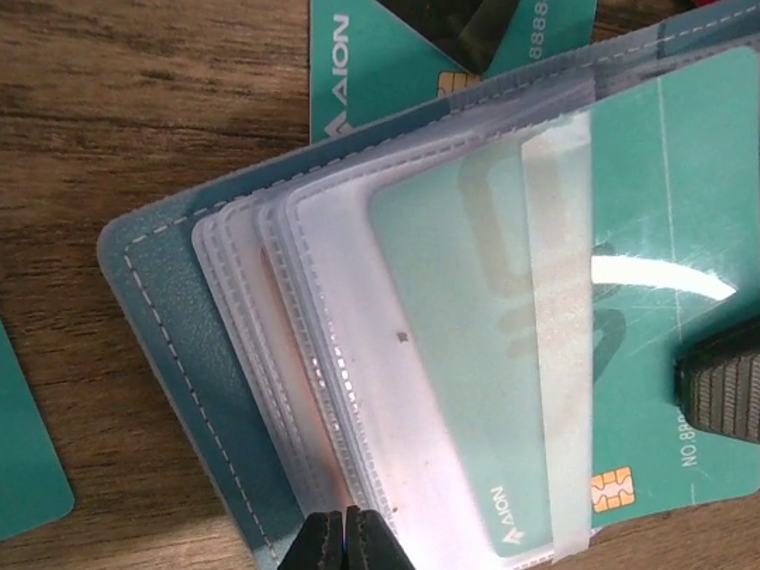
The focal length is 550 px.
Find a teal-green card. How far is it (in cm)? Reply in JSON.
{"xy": [656, 165], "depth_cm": 7.9}
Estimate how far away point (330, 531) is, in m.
0.082
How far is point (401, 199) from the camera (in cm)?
7.7
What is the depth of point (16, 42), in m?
0.067
